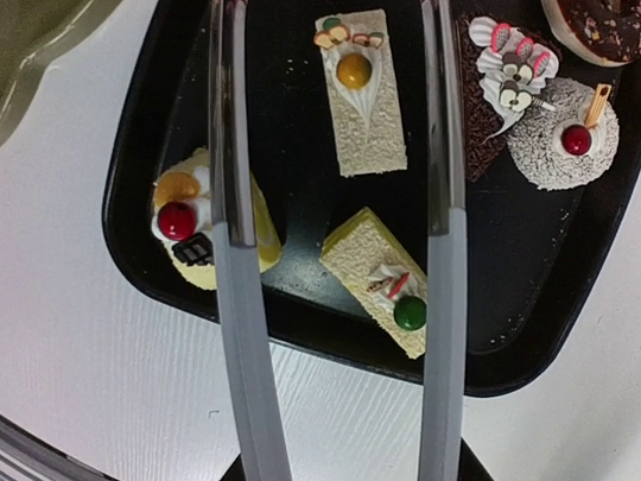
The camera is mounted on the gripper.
If the coconut ball at (569, 133) swapped spots with whatever lies at the centre of the frame, would the coconut ball at (569, 133) head right or left?
A) left
B) right
-> A
Should the gripper head right in the camera's view if it wants to get sideways closer to the yellow roll at (189, 222)?
A) no
B) yes
-> A
With pixel columns counted from the left edge, is the centre column minus the coconut ball at (569, 133)'s column negative or positive?
A) negative
B) positive
-> A
Is the gripper's left side, from the camera's view, the side facing the yellow roll at (189, 222)?
A) yes
B) no
-> A
